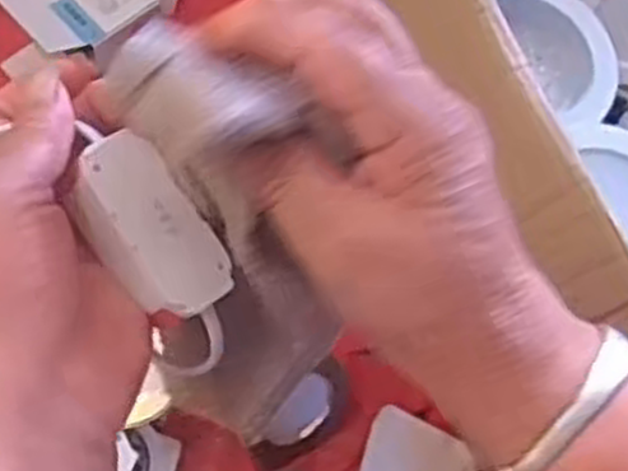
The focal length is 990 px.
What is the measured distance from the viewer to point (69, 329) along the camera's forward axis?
0.274 metres

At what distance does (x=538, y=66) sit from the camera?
794 millimetres

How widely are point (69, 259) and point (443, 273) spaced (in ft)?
0.338

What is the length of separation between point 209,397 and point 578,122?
18.82 inches

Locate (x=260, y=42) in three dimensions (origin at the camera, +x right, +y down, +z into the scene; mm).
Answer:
(-15, -53, 271)

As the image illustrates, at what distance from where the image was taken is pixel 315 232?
276mm

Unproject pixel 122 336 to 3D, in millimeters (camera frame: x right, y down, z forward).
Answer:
(-56, 30, 291)

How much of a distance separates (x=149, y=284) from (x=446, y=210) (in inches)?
3.67

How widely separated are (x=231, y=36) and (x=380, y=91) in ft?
0.142

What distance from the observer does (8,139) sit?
29.7 centimetres

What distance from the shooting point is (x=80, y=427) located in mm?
273

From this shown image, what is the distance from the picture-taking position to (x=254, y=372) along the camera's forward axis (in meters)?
0.374

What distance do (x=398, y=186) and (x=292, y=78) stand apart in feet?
0.134

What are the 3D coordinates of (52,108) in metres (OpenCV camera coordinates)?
(-0.083, -0.040, 0.305)

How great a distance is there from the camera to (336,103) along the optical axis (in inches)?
10.80

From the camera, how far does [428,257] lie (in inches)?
10.58

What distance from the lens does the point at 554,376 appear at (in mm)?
285
